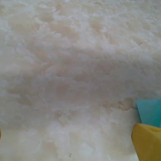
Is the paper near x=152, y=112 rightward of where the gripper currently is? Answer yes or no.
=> yes
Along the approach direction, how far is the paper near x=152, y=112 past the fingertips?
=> 14.5 centimeters or so.
